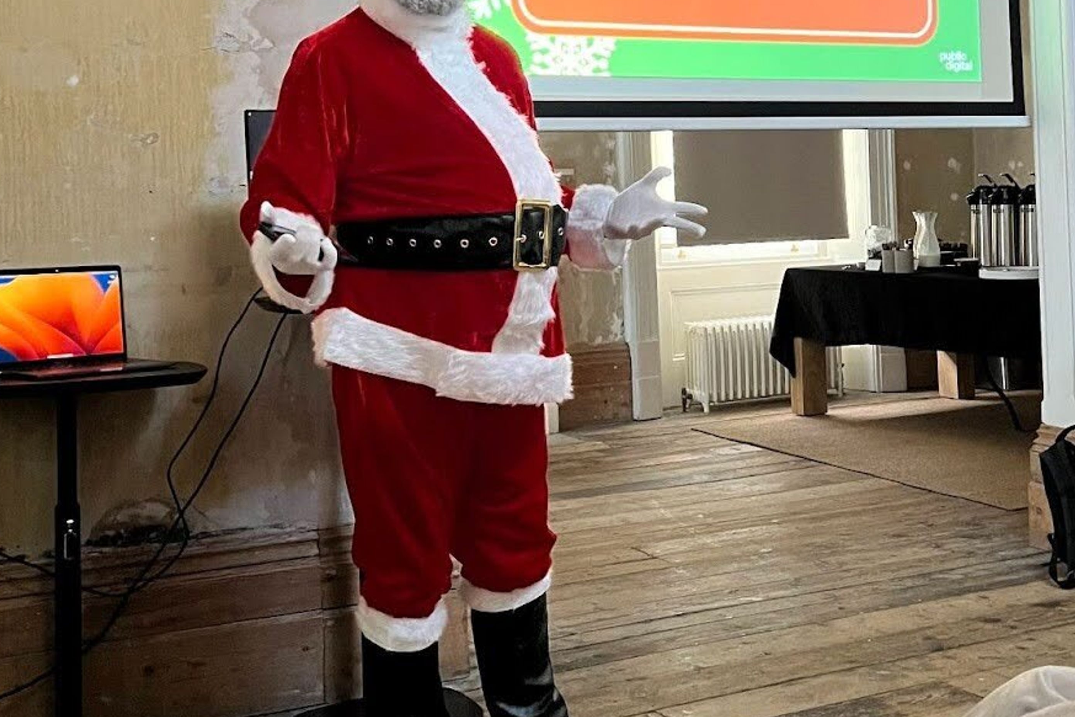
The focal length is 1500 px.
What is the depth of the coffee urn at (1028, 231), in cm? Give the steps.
Opposite edges: (1026, 186), (1028, 269)
Physical size ≈ 32.9 cm
Size in pixels = √((1028 - 1026)² + (269 - 186)²) = 83 px
Distance from the camera = focal length × physical size / size in pixels = 1500 × 32.9 / 83 = 594.6 cm
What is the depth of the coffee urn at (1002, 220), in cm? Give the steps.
Opposite edges: (1000, 183), (999, 270)
Physical size ≈ 33.6 cm
Size in pixels = √((1000 - 999)² + (270 - 183)²) = 87 px
Distance from the camera = focal length × physical size / size in pixels = 1500 × 33.6 / 87 = 579.3 cm
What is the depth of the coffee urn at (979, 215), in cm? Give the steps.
Opposite edges: (984, 176), (977, 263)
Physical size ≈ 34.2 cm
Size in pixels = √((984 - 977)² + (263 - 176)²) = 87 px
Distance from the camera = focal length × physical size / size in pixels = 1500 × 34.2 / 87 = 589.7 cm
